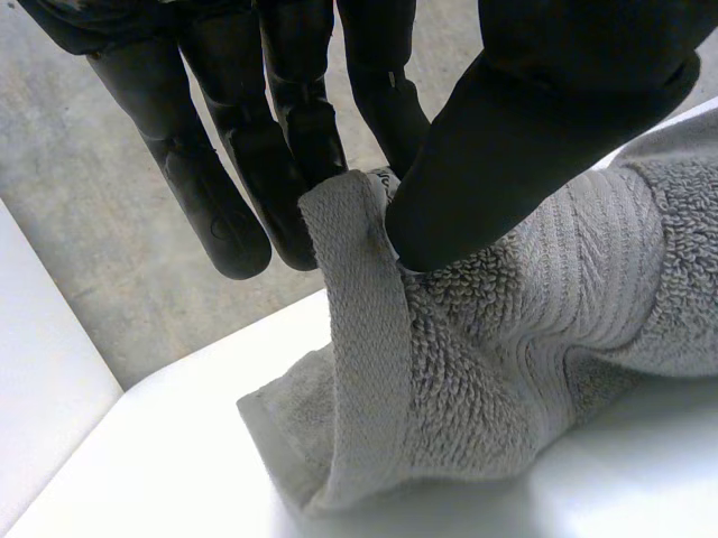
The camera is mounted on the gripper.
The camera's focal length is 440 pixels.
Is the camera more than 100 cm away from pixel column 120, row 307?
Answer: no
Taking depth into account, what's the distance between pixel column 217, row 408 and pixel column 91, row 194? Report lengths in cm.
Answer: 35.3 cm
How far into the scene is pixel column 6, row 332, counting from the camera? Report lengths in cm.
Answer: 43.0 cm
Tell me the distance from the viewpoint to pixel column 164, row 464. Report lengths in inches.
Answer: 12.8 in
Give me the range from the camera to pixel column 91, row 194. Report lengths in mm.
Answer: 555 mm
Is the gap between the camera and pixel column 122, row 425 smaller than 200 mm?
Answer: no
